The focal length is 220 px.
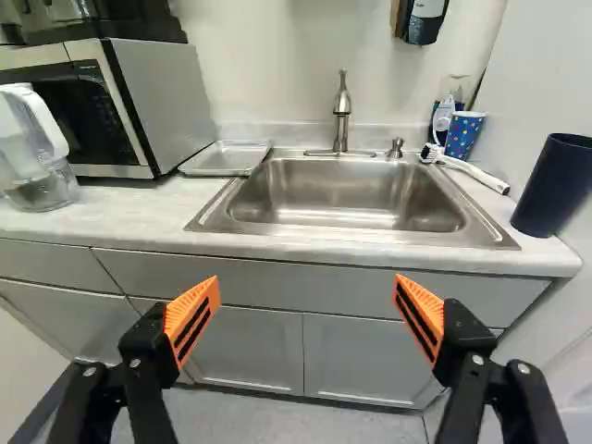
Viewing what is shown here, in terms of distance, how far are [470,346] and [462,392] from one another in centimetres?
2.7

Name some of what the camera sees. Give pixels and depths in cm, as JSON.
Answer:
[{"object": "pale counter", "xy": [120, 217], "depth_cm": 48.2}, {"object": "steel sink", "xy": [347, 199], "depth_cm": 82.0}]

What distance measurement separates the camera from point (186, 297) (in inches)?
5.70

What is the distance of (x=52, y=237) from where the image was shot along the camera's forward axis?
1.495 feet

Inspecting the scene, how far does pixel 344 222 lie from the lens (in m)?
0.812

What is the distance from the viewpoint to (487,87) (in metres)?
0.632

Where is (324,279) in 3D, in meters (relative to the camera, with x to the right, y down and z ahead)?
(0.038, 0.098, 0.439)

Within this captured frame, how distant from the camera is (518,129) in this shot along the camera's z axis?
516 millimetres

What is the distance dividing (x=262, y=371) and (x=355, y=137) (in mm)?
906

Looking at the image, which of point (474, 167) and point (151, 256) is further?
point (474, 167)

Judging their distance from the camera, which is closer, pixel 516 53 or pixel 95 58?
pixel 95 58

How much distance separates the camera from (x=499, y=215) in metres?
0.467

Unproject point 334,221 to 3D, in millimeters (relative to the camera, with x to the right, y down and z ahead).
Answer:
(109, -34, 817)

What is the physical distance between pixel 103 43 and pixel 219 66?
427 millimetres

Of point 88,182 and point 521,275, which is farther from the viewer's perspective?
point 88,182

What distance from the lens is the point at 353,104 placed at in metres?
0.799

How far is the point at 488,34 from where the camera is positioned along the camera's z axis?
0.633 metres

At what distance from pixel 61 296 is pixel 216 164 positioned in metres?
0.568
